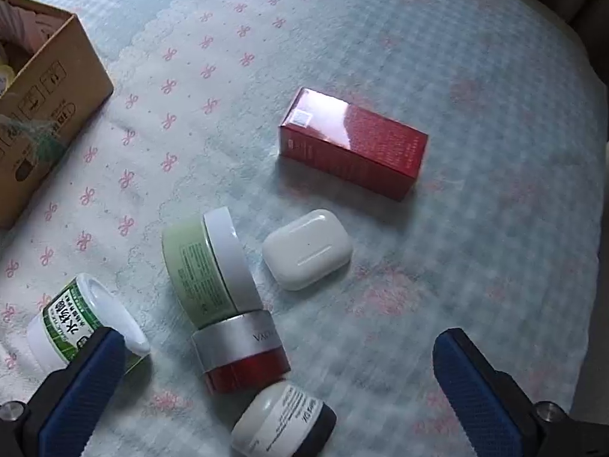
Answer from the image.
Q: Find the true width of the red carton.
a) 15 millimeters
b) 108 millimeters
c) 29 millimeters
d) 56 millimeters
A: d
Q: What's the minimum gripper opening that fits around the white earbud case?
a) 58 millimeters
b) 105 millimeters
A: a
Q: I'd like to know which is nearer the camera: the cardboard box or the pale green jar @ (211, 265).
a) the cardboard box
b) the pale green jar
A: b
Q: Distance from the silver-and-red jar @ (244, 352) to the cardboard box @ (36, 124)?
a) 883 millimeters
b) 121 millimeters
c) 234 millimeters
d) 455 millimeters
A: c
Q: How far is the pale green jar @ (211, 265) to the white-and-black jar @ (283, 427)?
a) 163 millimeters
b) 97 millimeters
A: b
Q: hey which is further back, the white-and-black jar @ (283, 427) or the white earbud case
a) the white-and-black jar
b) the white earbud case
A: b
